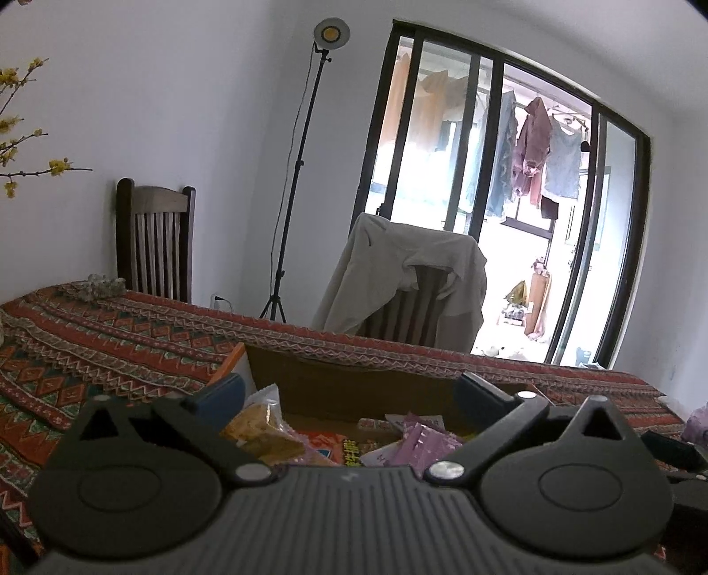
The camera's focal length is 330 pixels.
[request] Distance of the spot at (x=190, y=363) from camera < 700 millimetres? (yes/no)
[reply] yes
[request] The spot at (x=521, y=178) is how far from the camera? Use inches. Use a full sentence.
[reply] Relative to the camera, the spot at (x=521, y=178) sits at a depth of 114.0 inches.
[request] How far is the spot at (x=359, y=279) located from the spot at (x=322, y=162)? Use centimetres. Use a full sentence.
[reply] Taking depth into account, the spot at (x=359, y=279) and the spot at (x=322, y=162) are 96.5 centimetres apart.
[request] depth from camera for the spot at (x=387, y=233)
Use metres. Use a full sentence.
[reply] In this image, the depth of the spot at (x=387, y=233) is roughly 1.132 metres.
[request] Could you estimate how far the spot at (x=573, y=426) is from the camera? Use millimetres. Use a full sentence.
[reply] The range from the camera to the spot at (x=573, y=426) is 68 millimetres.
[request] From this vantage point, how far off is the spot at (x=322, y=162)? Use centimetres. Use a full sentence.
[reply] The z-distance from the camera to the spot at (x=322, y=162) is 177.9 centimetres.
